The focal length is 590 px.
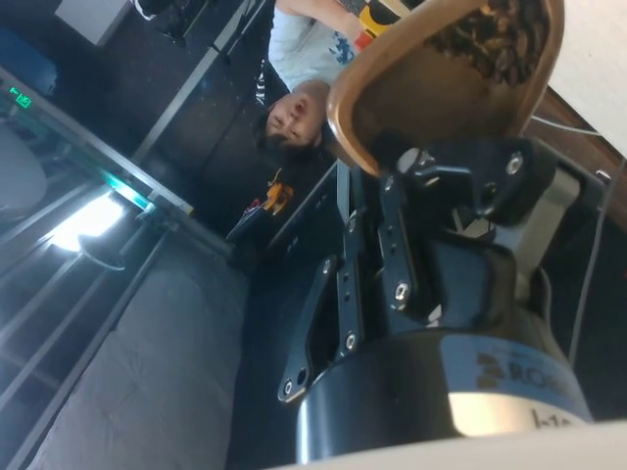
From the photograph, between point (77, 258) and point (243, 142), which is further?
point (243, 142)

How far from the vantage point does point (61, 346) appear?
277.2 cm

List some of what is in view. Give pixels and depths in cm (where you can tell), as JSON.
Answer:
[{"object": "person", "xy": [300, 60], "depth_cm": 191.3}, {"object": "cup", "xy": [442, 70]}]

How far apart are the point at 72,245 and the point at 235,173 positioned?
1671 millimetres

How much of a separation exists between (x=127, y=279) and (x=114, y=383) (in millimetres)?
1024

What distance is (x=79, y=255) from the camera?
3537mm

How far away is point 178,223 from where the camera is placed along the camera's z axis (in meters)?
4.717

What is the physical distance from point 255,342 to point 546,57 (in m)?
3.624

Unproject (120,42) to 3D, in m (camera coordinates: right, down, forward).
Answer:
(-1.434, -1.497, 4.436)

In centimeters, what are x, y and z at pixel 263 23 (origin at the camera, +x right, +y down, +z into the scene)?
(-38.8, -164.5, 445.3)

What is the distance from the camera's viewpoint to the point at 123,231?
13.769ft

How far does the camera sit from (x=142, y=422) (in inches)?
104.99

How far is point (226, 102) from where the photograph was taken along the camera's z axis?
468.4 cm

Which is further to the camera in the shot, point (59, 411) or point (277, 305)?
point (277, 305)

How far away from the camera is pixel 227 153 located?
4.828 m

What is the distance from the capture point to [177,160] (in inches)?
189.17

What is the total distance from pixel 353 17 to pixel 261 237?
11.498 feet

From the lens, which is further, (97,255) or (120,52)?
(120,52)
